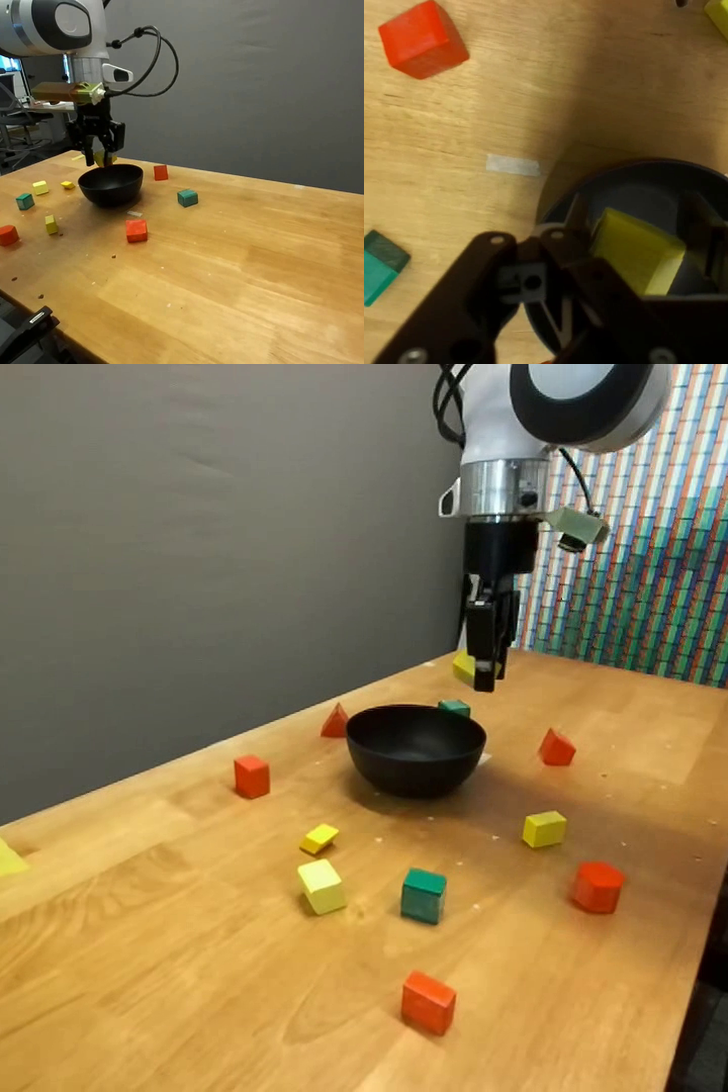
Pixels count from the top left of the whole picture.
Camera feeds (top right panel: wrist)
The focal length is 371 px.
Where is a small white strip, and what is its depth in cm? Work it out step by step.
Position in the image: (513, 166)
Opposite edges: (485, 161), (539, 169)
Apparent size = √((539 - 485)² + (169 - 161)²) = 55 px
Real size ≈ 4.2 cm
Distance from the camera = focal length × real size / apparent size = 371 × 4.2 / 55 = 28.3 cm
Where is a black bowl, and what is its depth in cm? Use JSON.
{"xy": [723, 190], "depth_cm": 24.4}
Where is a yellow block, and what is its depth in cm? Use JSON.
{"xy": [638, 253], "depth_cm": 15.3}
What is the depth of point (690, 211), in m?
0.156
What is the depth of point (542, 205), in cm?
29.9
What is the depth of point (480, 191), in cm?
29.3
